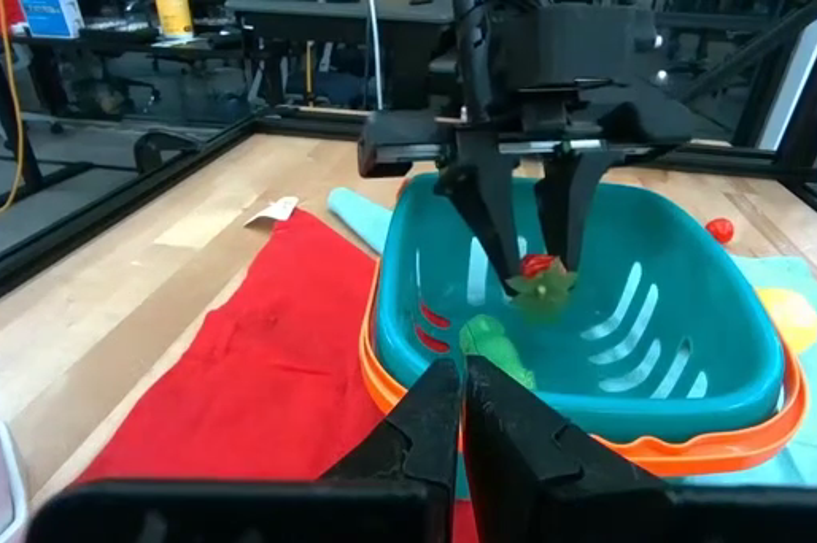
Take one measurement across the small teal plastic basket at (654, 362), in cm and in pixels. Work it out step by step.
Real size: about 15.4 cm
Edges: (378, 301), (770, 321)
Apparent size = sqrt((770 - 378)^2 + (321 - 301)^2) = 393 px
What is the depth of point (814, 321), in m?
0.320
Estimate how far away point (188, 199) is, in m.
0.514
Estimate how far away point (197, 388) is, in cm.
28.5
